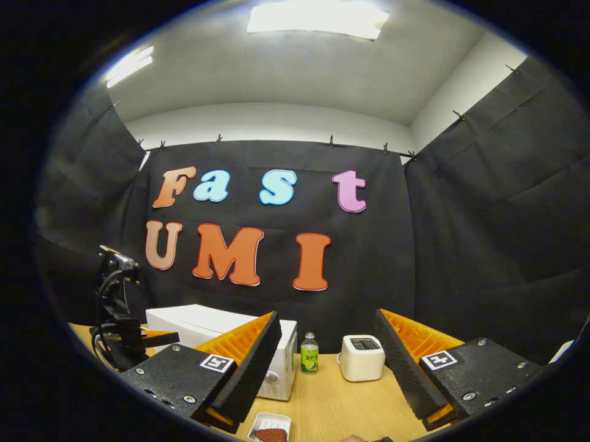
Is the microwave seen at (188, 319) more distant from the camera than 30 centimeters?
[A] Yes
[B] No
A
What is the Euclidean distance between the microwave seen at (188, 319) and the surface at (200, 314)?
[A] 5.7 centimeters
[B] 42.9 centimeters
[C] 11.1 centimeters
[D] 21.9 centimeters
C
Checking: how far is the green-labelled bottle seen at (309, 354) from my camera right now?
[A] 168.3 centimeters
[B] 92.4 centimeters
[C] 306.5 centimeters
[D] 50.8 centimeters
D
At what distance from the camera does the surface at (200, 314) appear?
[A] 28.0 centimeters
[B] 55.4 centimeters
B
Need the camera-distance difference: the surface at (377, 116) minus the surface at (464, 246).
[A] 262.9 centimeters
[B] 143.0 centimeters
B
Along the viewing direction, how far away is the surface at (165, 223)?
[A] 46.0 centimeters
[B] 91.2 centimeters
B
